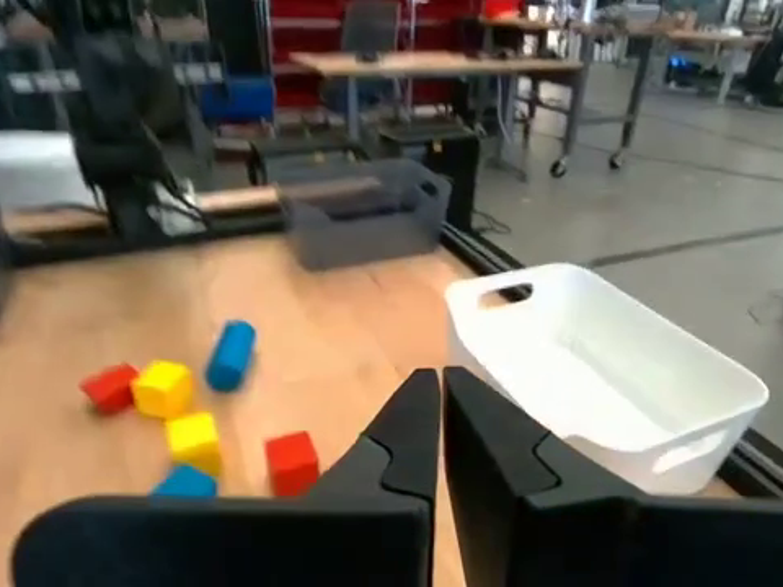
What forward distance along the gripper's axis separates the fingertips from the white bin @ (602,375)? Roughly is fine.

Roughly 0.30 m.

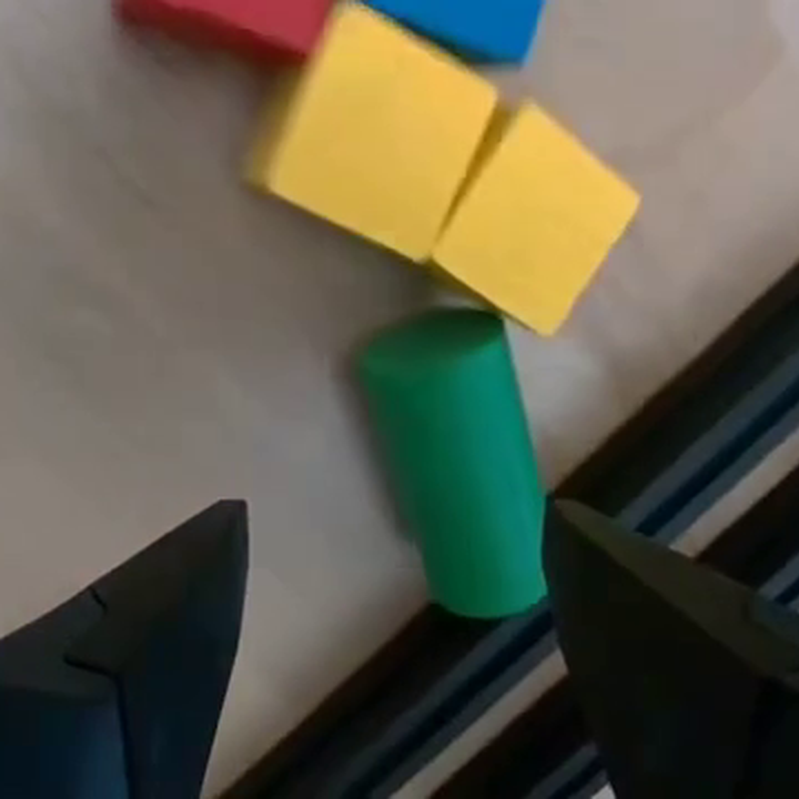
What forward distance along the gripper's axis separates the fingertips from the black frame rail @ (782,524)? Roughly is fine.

Roughly 0.07 m.

